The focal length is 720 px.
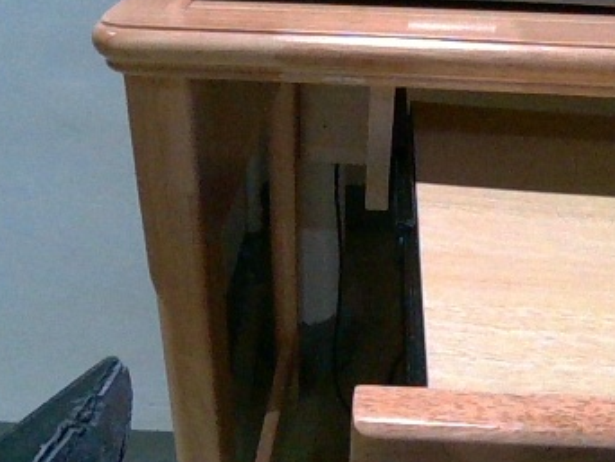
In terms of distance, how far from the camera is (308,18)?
37.1 cm

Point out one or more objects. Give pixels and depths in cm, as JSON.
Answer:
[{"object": "pulled-out keyboard tray", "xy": [531, 426], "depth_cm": 21.2}]

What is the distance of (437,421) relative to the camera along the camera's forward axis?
21.5 cm

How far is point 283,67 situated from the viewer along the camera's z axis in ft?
1.157

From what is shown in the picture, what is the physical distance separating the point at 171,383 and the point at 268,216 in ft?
1.631

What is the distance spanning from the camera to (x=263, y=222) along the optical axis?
982 mm

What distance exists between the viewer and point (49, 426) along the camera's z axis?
0.083 m

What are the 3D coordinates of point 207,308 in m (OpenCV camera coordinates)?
(-0.062, 0.048, 0.452)

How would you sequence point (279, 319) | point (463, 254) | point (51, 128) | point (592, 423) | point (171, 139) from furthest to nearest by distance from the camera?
point (279, 319), point (51, 128), point (171, 139), point (463, 254), point (592, 423)

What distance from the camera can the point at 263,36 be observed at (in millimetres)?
352

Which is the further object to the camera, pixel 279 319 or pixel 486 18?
pixel 279 319

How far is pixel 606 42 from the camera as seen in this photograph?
0.348m

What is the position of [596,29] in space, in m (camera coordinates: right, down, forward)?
(0.150, -0.104, 0.364)

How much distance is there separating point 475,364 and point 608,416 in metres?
0.056

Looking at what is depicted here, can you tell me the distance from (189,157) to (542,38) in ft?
0.631

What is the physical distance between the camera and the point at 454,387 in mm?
250

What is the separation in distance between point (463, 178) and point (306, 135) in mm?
475

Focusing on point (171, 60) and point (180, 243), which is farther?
point (180, 243)
